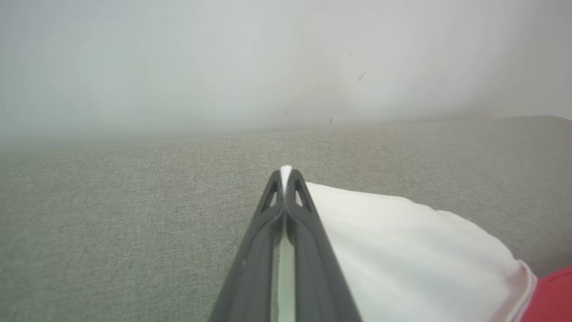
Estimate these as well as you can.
<question>Let me know the depth of the spot at pixel [191, 76]. I need it in meters.</question>
<answer>The camera is 0.295 meters from the spot at pixel [191, 76].</answer>
<question>Let me know the depth of the spot at pixel [85, 23]. I need it in meters.</question>
<answer>The camera is 0.228 meters from the spot at pixel [85, 23].</answer>
<question>Let me know the depth of the spot at pixel [176, 133]. I need it in meters.</question>
<answer>The camera is 0.345 meters from the spot at pixel [176, 133].</answer>
<question>Let me know the depth of the spot at pixel [134, 231]. I need it in meters.</question>
<answer>The camera is 0.153 meters from the spot at pixel [134, 231].</answer>
<question>Let me know the depth of the spot at pixel [467, 250]. I need it in meters.</question>
<answer>The camera is 0.201 meters from the spot at pixel [467, 250].</answer>
